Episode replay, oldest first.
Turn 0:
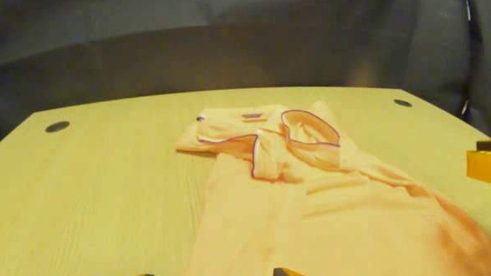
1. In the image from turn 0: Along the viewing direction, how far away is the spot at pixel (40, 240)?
About 8.0 inches
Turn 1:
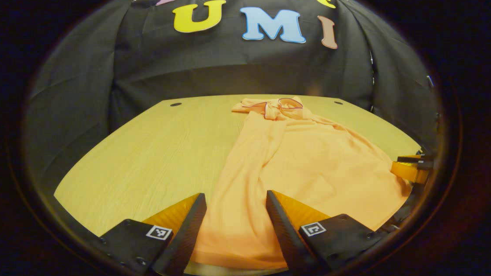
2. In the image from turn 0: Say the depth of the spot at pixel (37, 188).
About 11.2 inches
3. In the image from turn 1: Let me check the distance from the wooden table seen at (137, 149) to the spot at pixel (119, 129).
About 9.2 inches
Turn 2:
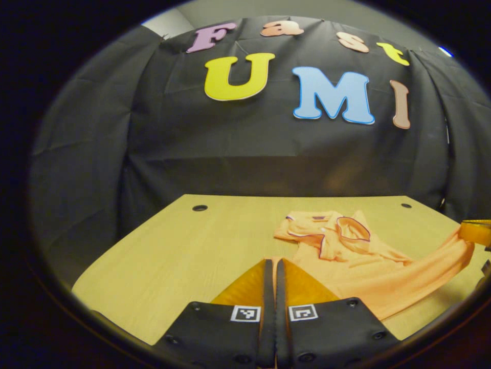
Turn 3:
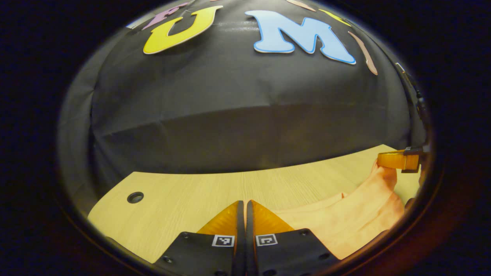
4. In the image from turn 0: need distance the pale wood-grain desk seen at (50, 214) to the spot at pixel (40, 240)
About 1.9 inches
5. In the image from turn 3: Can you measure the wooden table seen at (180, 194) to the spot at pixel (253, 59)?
About 16.4 inches
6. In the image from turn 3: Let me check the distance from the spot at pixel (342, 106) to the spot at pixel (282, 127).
About 8.6 inches
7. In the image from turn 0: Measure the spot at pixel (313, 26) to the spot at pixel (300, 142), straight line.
About 18.5 inches
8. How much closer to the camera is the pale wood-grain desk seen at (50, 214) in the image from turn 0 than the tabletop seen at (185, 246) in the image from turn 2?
4.6 inches
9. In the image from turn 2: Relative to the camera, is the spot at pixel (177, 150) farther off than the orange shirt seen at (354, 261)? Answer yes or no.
Yes
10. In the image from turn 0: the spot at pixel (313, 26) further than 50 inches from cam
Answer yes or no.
No
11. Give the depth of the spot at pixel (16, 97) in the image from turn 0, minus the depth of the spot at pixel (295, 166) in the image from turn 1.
13.7 inches
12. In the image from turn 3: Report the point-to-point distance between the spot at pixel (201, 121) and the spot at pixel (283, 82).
About 9.1 inches
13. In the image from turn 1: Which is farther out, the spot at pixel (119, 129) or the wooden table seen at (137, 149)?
The spot at pixel (119, 129)
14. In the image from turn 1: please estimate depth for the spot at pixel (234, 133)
About 13.1 inches
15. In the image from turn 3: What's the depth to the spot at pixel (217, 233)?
About 2.6 inches
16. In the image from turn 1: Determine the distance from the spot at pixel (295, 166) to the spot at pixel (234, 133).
About 6.8 inches
